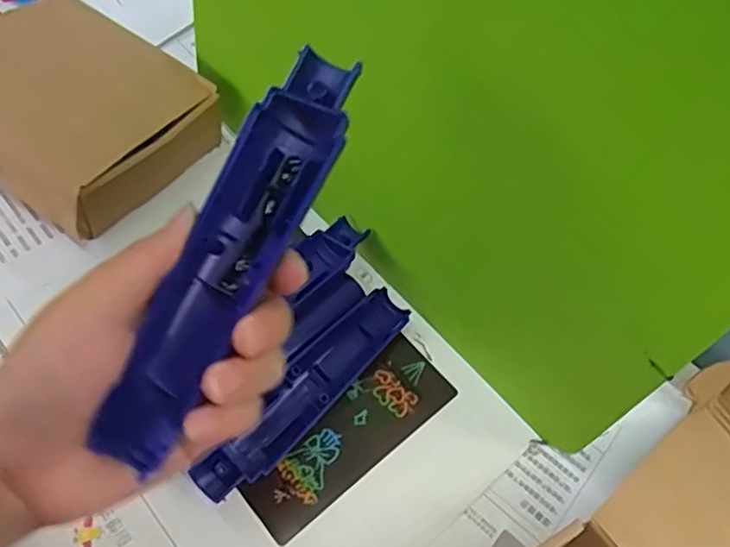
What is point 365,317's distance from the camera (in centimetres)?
42.2

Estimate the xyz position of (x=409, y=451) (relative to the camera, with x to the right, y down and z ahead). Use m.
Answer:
(0.027, 0.110, 0.395)

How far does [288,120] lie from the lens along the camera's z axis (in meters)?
0.248

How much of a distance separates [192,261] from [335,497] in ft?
0.655

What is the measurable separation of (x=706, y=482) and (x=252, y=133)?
1.113 ft

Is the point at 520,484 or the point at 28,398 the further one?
the point at 520,484

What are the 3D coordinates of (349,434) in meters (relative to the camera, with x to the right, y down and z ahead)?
(-0.010, 0.100, 0.397)

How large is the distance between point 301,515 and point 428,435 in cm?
9.1

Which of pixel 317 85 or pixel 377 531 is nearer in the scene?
pixel 317 85

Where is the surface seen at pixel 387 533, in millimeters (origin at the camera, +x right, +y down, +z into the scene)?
(13, 151, 369)

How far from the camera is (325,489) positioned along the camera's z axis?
1.241 ft

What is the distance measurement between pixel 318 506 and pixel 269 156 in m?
0.220

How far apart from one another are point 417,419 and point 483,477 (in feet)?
0.172

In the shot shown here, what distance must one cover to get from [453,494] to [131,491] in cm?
20.4

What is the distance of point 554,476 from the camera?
39.5cm

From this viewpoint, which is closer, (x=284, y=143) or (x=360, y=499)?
(x=284, y=143)

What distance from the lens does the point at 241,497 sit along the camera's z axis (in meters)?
0.366

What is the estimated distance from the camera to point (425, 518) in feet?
1.232

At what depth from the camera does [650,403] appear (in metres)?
0.417

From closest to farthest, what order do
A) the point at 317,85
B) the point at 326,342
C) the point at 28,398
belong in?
the point at 28,398 < the point at 317,85 < the point at 326,342

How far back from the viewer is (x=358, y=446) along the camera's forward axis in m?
0.394

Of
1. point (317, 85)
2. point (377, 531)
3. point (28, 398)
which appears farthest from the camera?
point (377, 531)

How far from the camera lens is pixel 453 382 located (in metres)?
0.420
